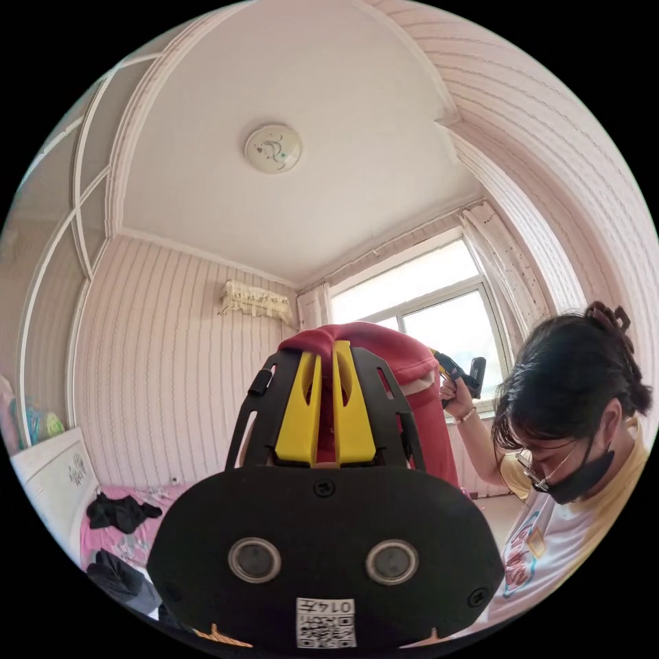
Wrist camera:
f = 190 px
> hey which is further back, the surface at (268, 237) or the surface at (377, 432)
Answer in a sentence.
The surface at (268, 237) is deeper.
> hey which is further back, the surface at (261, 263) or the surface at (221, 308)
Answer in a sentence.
The surface at (261, 263) is deeper.
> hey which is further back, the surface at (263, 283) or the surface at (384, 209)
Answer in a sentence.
The surface at (263, 283) is deeper.
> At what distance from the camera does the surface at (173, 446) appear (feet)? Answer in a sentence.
That's 4.4 feet.
